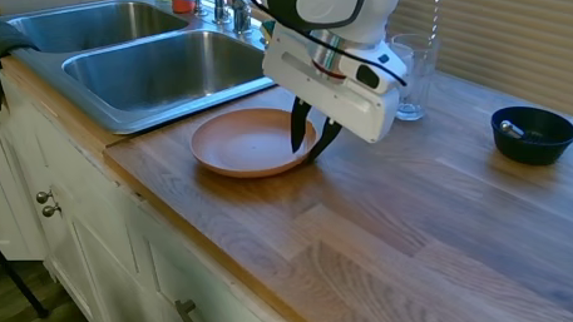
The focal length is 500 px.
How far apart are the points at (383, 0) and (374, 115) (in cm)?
14.3
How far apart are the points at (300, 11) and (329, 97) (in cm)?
16.7
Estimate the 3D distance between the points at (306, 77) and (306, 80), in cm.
0.5
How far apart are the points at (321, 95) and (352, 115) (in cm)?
5.1
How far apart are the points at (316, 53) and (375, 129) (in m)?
0.12
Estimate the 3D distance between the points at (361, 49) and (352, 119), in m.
0.10
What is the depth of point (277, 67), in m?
0.68
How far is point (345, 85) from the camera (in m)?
0.63
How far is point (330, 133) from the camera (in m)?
0.68
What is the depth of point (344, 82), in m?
0.63
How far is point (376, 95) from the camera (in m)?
0.60
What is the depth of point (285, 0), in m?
0.49
